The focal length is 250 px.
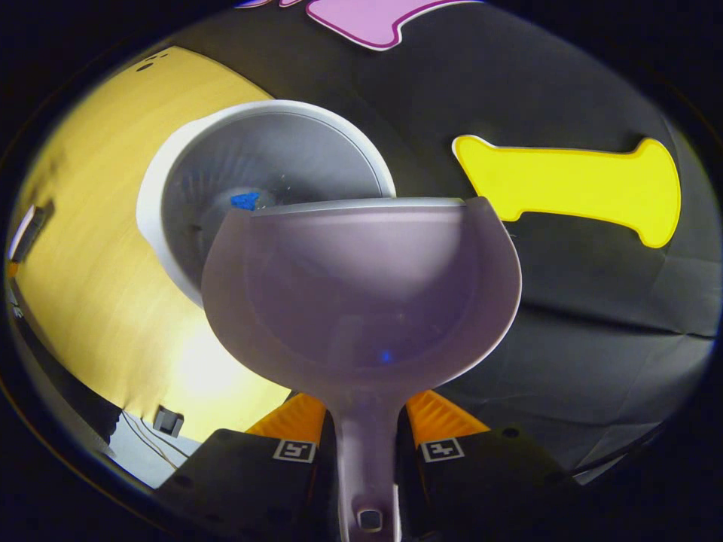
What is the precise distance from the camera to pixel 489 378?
453 mm

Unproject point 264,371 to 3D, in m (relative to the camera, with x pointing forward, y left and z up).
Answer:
(0.119, 0.056, -0.065)

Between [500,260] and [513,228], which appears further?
[513,228]

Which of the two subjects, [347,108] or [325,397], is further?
[347,108]

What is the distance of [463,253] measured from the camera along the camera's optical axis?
17.9 cm

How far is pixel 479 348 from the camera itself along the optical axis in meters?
0.127

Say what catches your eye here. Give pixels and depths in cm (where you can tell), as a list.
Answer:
- pale lilac dustpan (364, 301): 18.2 cm
- white ribbed garbage bin (183, 188)

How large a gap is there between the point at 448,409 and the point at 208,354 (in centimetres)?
37.3

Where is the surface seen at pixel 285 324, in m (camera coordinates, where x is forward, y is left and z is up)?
(0.169, 0.057, -0.044)

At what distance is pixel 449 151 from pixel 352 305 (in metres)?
0.252

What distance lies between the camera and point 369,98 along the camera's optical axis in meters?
0.253

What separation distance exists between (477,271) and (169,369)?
0.452 meters

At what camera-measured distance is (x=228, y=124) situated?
0.494 feet

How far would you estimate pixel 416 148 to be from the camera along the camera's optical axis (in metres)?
0.295

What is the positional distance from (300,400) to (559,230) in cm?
36.5

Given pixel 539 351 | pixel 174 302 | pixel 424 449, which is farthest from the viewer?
pixel 539 351

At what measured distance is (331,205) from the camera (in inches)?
7.22

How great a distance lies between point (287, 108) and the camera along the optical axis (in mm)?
164
